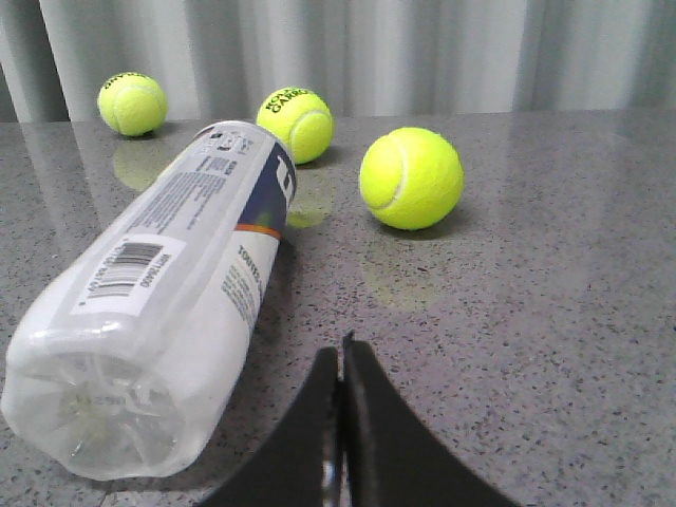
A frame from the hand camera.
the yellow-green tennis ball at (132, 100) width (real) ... 0.069 m
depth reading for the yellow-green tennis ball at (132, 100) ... 0.544 m
